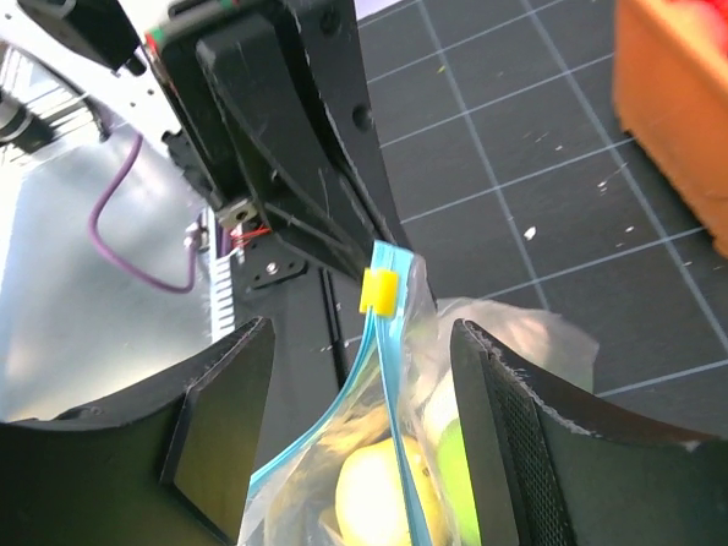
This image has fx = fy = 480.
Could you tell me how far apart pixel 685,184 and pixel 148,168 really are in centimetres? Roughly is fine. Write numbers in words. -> Sixty-two centimetres.
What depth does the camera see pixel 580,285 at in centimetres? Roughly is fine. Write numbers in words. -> Thirty-nine centimetres.
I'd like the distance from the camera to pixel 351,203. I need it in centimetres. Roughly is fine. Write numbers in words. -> Seventeen centimetres.
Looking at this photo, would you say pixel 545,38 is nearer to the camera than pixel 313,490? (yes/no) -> No.
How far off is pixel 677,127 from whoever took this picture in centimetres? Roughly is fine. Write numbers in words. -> Thirty-two centimetres.
